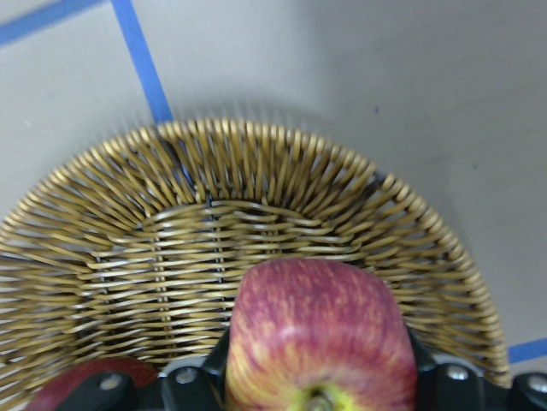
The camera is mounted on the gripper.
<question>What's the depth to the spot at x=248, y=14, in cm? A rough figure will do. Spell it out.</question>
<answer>nineteen centimetres</answer>
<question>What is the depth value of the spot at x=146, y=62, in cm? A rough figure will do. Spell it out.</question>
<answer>nineteen centimetres</answer>
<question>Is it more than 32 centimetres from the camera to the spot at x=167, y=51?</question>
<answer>no</answer>
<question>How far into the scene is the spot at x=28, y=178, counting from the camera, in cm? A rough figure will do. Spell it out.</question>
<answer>twenty-one centimetres</answer>
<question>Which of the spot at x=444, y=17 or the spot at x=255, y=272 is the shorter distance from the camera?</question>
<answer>the spot at x=255, y=272</answer>
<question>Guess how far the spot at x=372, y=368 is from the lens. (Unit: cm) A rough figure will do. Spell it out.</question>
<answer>eleven centimetres</answer>
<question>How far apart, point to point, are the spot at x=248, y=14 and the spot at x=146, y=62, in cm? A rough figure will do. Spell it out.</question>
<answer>five centimetres</answer>
